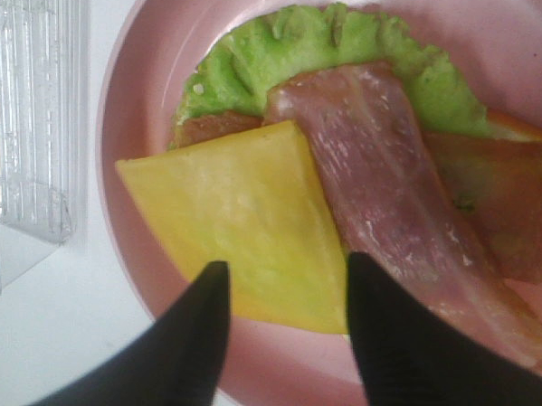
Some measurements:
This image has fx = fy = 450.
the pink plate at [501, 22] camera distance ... 14.5 centimeters
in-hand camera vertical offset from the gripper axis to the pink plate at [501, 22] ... 6.5 centimeters up
